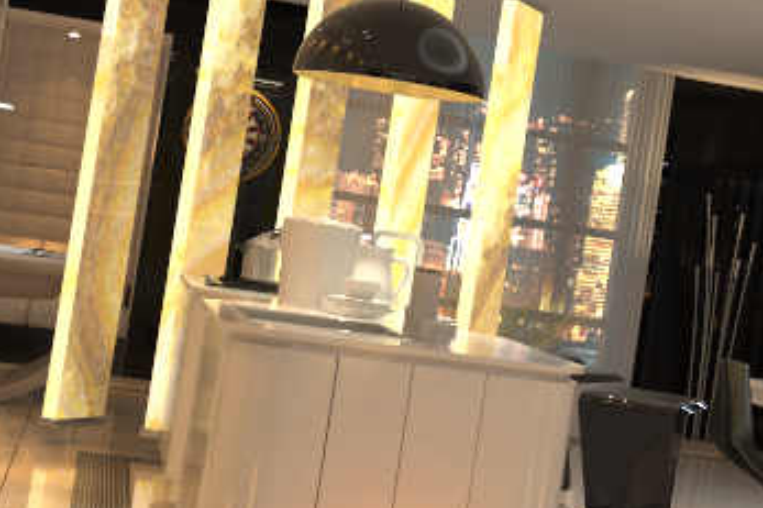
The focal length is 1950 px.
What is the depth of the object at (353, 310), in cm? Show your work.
Opposite edges: (322, 304), (394, 315)
Real span ≈ 25.8 cm
Apparent span = √((394 − 322)² + (315 − 304)²) = 73 px
Distance = focal length × real span / apparent span = 1950 × 25.8 / 73 = 689.2 cm
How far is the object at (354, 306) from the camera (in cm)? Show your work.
Opposite edges: (321, 299), (396, 308)
Real span ≈ 26.3 cm
Apparent span = √((396 − 321)² + (308 − 299)²) = 76 px
Distance = focal length × real span / apparent span = 1950 × 26.3 / 76 = 674.8 cm
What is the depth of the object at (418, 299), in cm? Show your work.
Opposite edges: (431, 269), (414, 339)
Real span ≈ 22.2 cm
Apparent span = √((431 − 414)² + (339 − 269)²) = 72 px
Distance = focal length × real span / apparent span = 1950 × 22.2 / 72 = 601.2 cm
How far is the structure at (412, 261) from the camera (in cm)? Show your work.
Opposite edges: (378, 228), (407, 335)
Real span ≈ 34.1 cm
Apparent span = √((407 − 378)² + (335 − 228)²) = 111 px
Distance = focal length × real span / apparent span = 1950 × 34.1 / 111 = 599.1 cm
